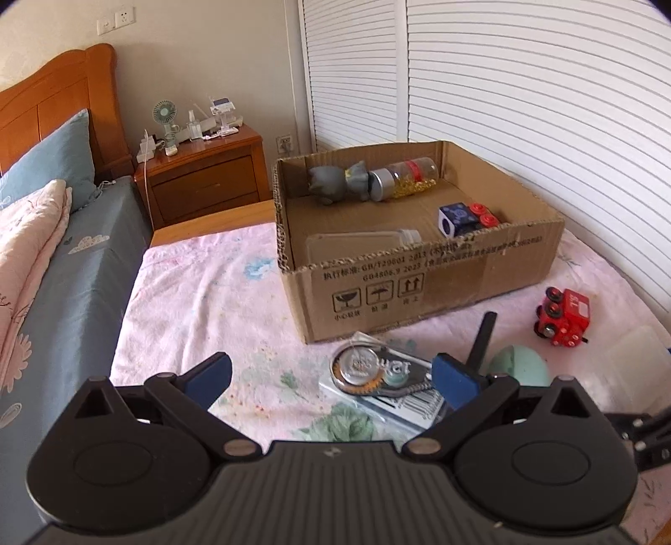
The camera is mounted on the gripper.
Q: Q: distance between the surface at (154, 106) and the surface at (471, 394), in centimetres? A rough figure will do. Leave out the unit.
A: 146
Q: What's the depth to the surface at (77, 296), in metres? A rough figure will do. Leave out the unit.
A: 0.46
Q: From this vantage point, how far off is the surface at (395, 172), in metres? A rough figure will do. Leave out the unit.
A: 0.36
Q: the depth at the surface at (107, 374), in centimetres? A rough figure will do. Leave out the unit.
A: 40
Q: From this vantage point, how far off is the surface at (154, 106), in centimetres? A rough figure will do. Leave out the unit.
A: 103
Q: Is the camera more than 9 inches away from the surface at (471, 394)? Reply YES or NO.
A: NO
